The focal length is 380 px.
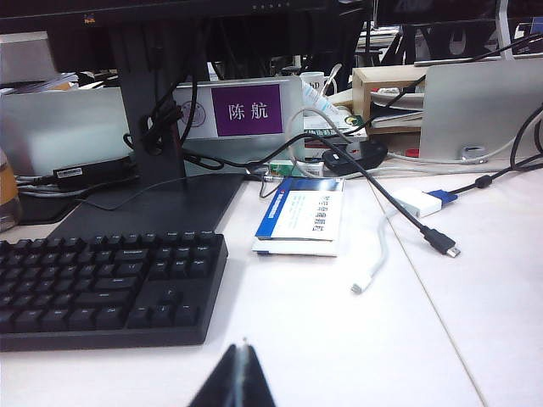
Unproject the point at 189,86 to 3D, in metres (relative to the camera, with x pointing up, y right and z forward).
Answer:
(0.189, -0.142, 0.614)

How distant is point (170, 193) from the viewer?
0.616 meters

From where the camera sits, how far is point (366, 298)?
36.8 centimetres

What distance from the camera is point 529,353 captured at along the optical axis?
29.7cm

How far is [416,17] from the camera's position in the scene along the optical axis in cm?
72.3

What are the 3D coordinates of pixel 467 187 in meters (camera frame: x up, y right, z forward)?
(0.024, 0.275, 0.563)

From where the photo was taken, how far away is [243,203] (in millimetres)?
586

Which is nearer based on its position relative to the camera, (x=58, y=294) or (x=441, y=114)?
(x=58, y=294)

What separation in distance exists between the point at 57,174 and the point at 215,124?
0.272 metres

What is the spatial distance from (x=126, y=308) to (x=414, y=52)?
208.7cm

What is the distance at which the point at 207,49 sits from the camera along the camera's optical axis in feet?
2.295

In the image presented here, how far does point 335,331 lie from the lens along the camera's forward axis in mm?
334

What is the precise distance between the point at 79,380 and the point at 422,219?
1.357 ft

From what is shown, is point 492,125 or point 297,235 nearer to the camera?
point 297,235

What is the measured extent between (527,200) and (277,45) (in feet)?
1.560

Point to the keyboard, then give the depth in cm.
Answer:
(103,288), 36.1 cm

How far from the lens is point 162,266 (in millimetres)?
380

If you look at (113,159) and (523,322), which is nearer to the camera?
(523,322)
